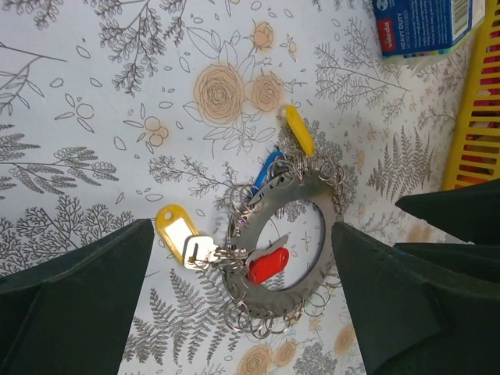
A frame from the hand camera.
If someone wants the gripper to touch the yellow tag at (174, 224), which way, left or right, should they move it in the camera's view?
left
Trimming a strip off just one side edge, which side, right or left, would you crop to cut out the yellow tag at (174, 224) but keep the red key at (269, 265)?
left
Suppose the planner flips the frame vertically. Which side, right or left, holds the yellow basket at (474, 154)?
right
